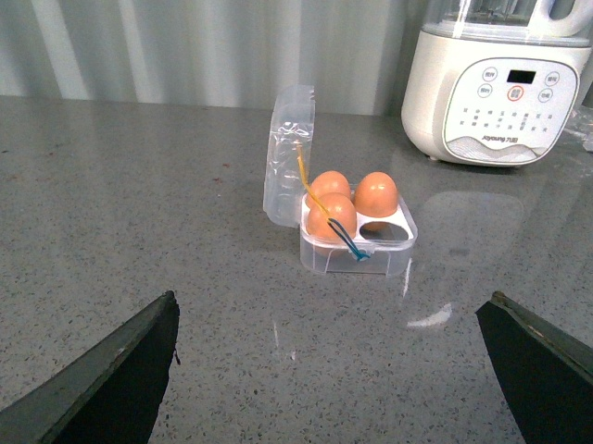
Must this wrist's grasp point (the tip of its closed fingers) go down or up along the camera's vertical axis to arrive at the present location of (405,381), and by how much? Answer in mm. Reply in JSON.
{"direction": "down", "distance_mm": 77}

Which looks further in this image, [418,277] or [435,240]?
[435,240]

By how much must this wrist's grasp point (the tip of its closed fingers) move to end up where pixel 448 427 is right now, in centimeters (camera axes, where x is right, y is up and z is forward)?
(7.9, -9.4, 10.9)

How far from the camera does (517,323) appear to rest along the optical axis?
3.35 inches

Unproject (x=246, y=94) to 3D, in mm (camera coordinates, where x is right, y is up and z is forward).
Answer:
(-101, 269, 747)

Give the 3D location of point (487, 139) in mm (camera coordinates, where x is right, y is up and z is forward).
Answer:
(254, 117, 485)

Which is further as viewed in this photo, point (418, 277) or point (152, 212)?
point (152, 212)

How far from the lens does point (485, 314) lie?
9.9 cm

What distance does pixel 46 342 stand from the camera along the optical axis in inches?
9.74

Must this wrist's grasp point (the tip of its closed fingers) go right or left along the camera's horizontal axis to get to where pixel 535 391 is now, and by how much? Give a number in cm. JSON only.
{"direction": "right", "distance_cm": 4.4}

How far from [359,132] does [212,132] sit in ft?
0.84

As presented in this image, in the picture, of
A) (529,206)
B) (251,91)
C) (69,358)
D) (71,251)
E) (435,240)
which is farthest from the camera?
(251,91)

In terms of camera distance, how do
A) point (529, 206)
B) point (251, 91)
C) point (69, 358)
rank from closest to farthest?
1. point (69, 358)
2. point (529, 206)
3. point (251, 91)

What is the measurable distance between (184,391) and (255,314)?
75 mm

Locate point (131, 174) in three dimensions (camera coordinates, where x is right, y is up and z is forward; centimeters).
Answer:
(-21.1, 6.8, 47.2)

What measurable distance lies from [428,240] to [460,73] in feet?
0.75

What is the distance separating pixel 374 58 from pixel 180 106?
0.40 meters

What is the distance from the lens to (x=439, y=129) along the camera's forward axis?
49.6cm

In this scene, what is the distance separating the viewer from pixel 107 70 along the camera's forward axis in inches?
28.69

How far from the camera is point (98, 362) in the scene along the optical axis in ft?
0.23

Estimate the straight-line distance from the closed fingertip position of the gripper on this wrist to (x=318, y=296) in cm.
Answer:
19.9

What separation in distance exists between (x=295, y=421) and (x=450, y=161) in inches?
17.33

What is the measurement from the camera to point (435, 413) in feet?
0.71

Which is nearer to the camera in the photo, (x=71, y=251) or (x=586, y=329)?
(x=586, y=329)

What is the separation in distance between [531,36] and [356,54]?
0.32m

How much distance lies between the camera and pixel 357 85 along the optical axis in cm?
72.9

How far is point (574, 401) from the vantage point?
0.236 feet
